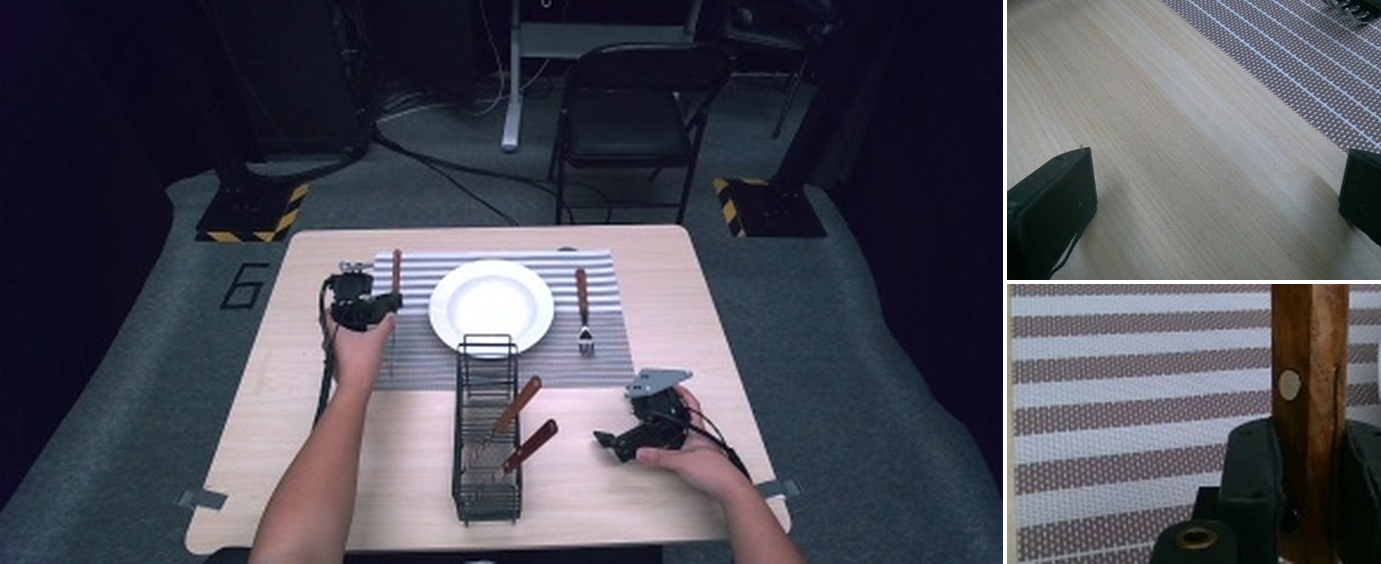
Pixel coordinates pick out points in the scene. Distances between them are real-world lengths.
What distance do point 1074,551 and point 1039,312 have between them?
0.104m

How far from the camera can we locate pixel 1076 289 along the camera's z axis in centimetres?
22.4

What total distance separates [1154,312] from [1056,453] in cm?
7.8

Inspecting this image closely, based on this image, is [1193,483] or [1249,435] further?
[1193,483]

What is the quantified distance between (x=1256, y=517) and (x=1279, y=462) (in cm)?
1.8

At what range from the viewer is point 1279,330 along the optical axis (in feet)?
0.307

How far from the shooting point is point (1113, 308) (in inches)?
8.68

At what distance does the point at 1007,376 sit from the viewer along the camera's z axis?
19.7cm

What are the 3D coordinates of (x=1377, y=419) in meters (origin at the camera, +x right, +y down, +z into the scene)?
(0.078, -0.002, 0.201)

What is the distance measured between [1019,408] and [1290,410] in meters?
0.124

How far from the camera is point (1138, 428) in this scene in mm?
189

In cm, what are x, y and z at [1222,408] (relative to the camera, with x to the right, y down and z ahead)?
(1.2, -0.6, 19.7)

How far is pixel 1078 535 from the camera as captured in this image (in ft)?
0.544

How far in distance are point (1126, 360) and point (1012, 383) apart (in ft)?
0.140

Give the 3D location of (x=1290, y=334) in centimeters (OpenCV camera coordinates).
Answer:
(1.8, -1.7, 9.2)

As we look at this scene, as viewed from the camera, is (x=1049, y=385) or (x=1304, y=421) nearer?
(x=1304, y=421)

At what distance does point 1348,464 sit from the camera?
90 millimetres

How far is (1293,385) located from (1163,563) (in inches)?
1.73

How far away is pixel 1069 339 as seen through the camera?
20.9 centimetres

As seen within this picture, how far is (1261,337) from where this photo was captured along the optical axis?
21.9cm
